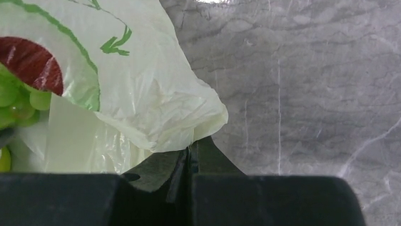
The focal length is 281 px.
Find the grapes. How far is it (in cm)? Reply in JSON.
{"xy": [2, 93], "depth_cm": 20.9}
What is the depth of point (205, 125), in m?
0.129
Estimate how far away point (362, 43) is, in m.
0.168
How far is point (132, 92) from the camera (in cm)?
11.5
